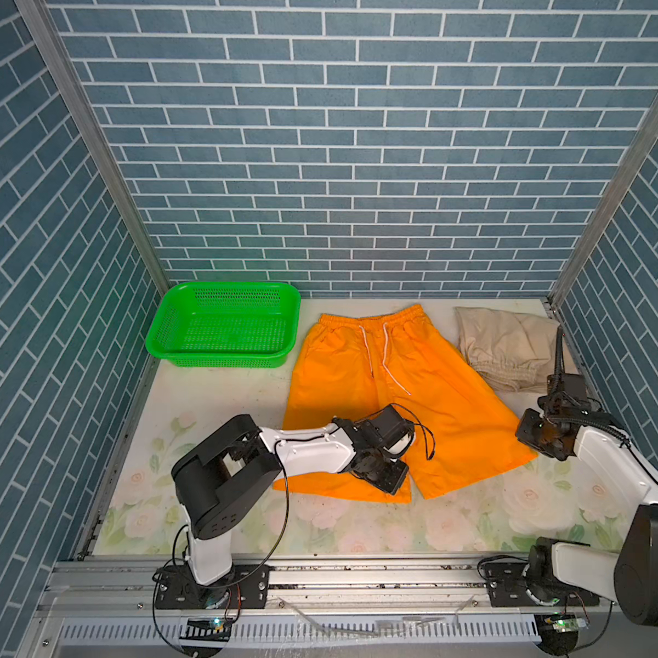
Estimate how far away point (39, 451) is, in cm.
74.5
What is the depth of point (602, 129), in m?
0.90
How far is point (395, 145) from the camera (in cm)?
92.1
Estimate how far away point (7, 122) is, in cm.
68.6
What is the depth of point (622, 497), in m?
0.50
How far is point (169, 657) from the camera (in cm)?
68.7
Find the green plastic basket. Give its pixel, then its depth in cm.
(204, 324), 118.2 cm
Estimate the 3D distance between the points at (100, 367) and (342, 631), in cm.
75.1
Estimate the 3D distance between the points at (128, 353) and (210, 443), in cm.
68.6
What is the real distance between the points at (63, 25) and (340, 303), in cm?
85.2
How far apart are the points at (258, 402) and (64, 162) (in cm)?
65.6
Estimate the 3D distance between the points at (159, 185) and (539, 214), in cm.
97.3
